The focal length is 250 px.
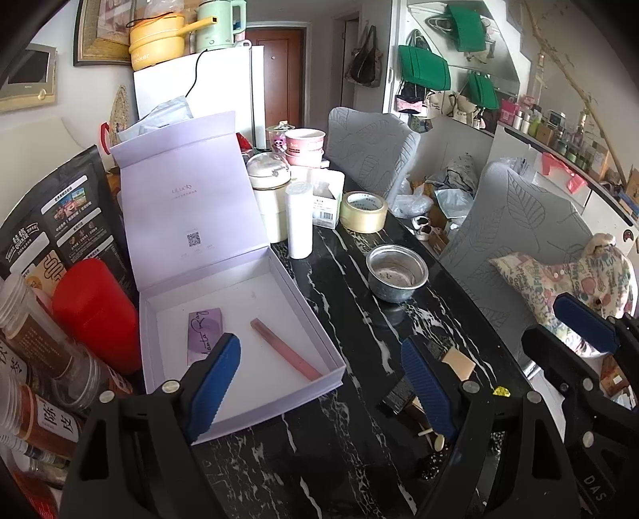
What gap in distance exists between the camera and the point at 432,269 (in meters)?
0.44

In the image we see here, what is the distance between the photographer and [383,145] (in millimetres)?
628

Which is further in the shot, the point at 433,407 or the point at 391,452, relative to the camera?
the point at 391,452

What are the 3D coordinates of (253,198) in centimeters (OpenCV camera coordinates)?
(-10.4, -11.7, 37.4)

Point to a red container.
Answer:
[94, 311]

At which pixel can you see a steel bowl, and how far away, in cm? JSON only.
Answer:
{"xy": [395, 275], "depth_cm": 41.7}

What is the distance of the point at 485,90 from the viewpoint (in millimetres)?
1366

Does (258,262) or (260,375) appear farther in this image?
(258,262)

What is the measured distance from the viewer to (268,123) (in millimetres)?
3264

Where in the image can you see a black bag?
(60,223)

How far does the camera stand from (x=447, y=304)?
378mm

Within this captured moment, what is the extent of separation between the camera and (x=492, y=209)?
0.47m

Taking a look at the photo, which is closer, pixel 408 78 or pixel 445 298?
pixel 445 298

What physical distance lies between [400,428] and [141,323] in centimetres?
35.9

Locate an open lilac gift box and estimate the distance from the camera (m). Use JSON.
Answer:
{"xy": [280, 279], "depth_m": 0.371}

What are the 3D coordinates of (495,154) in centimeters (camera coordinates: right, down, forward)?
(119.3, -78.6, 120.0)

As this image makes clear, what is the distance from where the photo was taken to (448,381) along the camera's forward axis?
7.4cm

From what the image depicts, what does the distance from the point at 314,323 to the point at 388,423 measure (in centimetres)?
15.7

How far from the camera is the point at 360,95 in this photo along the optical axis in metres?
1.91

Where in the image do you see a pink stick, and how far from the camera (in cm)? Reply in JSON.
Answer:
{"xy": [286, 349], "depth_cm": 30.1}

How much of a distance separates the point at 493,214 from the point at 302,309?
1.631ft

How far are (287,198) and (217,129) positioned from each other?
0.18 metres

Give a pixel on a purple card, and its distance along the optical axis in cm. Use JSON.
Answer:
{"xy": [204, 333], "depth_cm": 30.3}
